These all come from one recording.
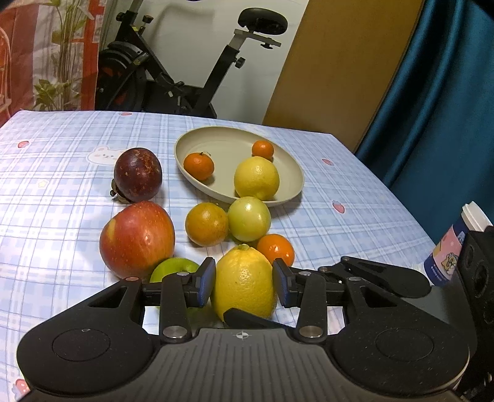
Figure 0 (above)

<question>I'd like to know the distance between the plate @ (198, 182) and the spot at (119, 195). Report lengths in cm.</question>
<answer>About 9.4 cm</answer>
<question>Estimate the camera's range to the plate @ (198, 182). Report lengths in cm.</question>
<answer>About 27.0 cm</answer>
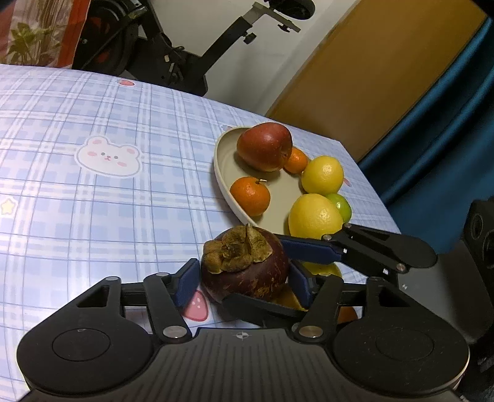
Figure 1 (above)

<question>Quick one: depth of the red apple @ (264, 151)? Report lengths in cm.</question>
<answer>About 24.7 cm</answer>
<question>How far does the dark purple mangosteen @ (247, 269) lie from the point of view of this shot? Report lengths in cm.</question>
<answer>About 13.0 cm</answer>
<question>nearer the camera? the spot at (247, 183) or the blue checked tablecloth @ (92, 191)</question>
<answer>The blue checked tablecloth @ (92, 191)</answer>
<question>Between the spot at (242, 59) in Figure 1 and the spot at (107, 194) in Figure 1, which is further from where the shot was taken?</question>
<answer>The spot at (242, 59) in Figure 1</answer>
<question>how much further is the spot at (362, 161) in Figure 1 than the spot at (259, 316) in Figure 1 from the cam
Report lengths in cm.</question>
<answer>About 56.8 cm</answer>
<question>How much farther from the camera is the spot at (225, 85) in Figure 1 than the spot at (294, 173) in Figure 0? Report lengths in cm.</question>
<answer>78.1 cm</answer>
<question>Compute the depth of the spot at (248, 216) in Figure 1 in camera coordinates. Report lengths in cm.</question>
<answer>About 19.9 cm</answer>
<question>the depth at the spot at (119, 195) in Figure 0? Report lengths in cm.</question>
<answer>About 23.6 cm</answer>
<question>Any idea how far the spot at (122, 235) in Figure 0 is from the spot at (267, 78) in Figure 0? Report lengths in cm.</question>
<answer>About 128.4 cm</answer>
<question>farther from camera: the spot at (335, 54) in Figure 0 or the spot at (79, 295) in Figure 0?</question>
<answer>The spot at (335, 54) in Figure 0</answer>
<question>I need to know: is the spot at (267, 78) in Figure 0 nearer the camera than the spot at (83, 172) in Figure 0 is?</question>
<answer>Nope</answer>
